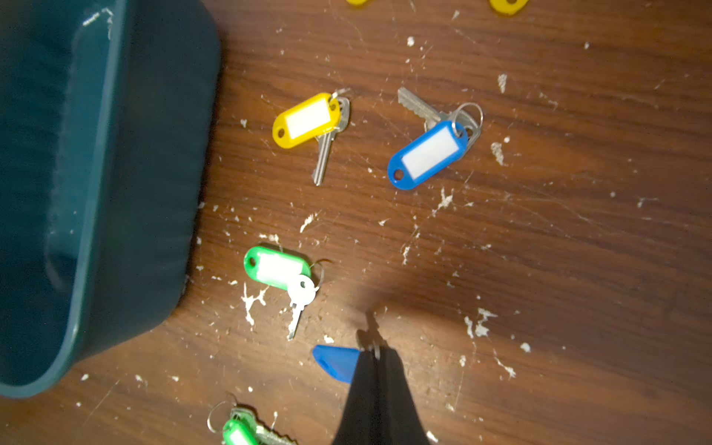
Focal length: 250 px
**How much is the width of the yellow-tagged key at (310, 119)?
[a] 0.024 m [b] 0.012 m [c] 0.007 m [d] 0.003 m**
a

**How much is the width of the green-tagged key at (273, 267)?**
0.023 m.

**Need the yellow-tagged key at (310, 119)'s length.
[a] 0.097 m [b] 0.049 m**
b

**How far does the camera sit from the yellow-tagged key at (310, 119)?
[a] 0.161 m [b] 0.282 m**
a

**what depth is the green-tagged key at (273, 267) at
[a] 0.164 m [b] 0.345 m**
a

